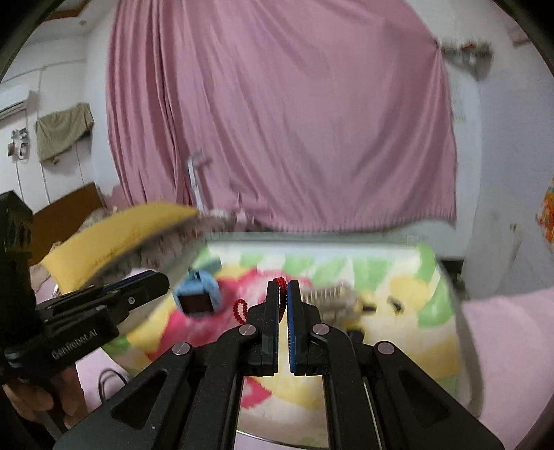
**Where in the image do you see the tray, and how far from the camera (in cm)?**
[433, 263], 20.7 centimetres

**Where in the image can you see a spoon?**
I don't see the spoon anywhere in the frame.

**What's the distance from my viewpoint to the spot at pixel [106, 251]?**
46.5 centimetres

**Where in the image can you see a pink curtain?**
[277, 121]

**What's the range from the camera to the spot at pixel [321, 110]?**
91.4 centimetres

